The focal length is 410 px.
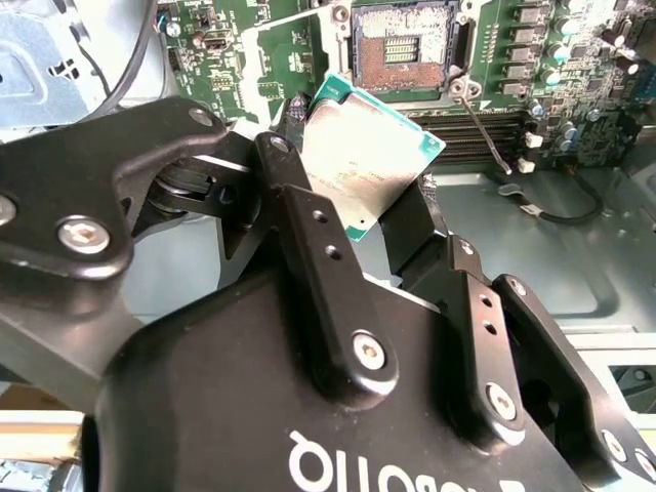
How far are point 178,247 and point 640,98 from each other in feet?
1.024

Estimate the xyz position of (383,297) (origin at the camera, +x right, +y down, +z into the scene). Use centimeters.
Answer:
(1.3, 1.2, 9.0)

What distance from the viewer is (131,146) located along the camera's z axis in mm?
84

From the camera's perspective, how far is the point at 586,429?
0.300 ft

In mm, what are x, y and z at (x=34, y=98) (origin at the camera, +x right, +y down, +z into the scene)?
(-133, -67, 183)

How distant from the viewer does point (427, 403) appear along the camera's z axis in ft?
0.244

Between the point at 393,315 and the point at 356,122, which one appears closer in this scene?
the point at 393,315

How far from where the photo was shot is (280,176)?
0.106m

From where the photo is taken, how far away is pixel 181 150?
9.5 centimetres

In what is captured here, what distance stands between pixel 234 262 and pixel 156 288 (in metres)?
0.150

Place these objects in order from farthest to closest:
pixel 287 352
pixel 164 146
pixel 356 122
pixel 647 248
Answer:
pixel 647 248, pixel 356 122, pixel 164 146, pixel 287 352

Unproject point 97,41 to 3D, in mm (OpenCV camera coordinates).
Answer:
(-139, -124, 244)

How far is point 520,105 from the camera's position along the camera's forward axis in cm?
26.3

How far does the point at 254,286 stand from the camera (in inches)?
3.02

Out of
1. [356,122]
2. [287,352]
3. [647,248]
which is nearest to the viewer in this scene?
[287,352]

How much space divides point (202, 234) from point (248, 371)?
22.7 cm

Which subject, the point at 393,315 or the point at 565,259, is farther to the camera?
the point at 565,259

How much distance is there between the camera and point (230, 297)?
7.2cm

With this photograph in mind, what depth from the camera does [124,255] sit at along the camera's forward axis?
6.3 cm

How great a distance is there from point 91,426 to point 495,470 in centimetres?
6.6

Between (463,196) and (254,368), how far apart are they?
0.257m

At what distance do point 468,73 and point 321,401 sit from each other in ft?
0.784

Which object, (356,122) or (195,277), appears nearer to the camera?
(356,122)
